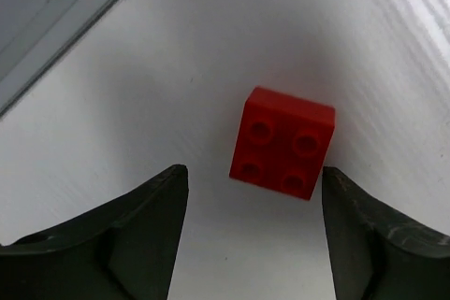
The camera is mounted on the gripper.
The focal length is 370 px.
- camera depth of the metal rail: 14.5 cm
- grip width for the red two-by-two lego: 3.1 cm
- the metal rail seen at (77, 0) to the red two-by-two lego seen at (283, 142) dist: 10.0 cm
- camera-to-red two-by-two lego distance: 12.7 cm
